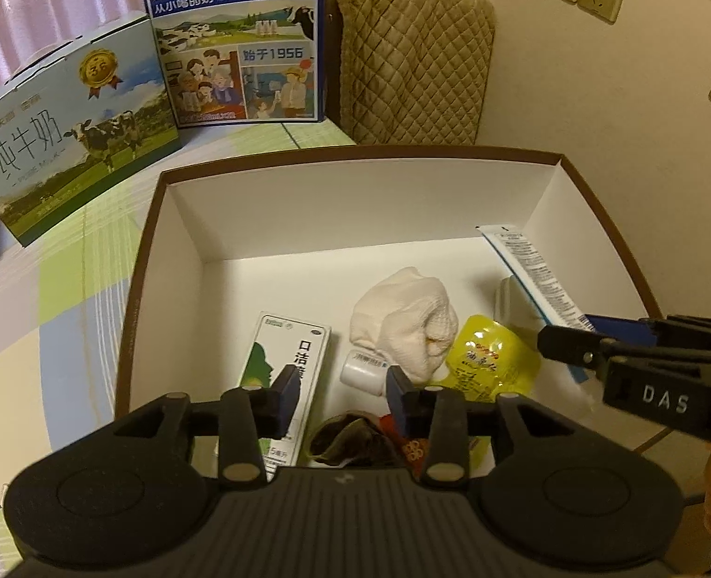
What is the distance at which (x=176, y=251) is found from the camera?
0.242 meters

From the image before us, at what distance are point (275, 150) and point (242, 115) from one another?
8.9cm

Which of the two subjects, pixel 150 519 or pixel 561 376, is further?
pixel 561 376

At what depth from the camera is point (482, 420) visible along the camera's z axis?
9.3 cm

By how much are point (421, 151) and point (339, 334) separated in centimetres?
16.2

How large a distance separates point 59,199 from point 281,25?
0.352m

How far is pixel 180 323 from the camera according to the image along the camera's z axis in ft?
0.767

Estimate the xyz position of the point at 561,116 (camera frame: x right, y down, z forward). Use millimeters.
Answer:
(435, -361, 572)

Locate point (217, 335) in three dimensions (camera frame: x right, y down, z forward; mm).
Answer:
(-117, 40, 278)

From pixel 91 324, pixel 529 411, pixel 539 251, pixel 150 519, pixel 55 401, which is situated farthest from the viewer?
pixel 539 251

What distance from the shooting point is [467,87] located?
0.656 meters

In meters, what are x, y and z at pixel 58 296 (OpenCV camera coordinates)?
(-0.328, 0.008, 0.281)

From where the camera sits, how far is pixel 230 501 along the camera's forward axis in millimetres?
50

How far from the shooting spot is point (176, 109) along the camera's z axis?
1.327 ft

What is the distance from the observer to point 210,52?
1.112 ft

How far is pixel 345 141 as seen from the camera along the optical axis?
1.407 ft

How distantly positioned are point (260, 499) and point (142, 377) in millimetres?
148

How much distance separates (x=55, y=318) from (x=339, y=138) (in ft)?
1.353

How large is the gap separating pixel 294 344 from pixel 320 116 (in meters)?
0.340

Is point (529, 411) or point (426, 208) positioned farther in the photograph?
point (426, 208)

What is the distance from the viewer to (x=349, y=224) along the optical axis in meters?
0.305

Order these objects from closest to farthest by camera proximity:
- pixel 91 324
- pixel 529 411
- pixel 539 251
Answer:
pixel 529 411 < pixel 91 324 < pixel 539 251

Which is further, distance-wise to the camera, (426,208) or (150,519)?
(426,208)
